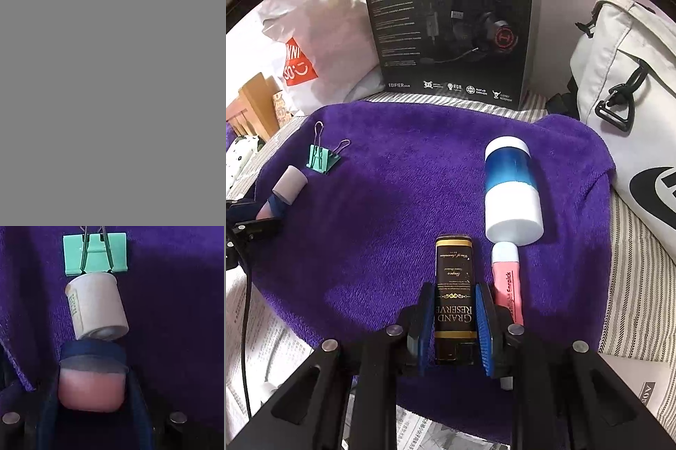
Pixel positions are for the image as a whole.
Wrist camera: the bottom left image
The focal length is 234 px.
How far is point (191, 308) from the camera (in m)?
0.146
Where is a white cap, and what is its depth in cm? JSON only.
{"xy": [97, 307], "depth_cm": 11.6}
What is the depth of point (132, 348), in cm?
13.4
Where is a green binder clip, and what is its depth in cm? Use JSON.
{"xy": [96, 252], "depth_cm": 14.8}
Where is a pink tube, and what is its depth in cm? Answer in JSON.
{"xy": [91, 391], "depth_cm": 10.8}
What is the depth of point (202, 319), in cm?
14.2
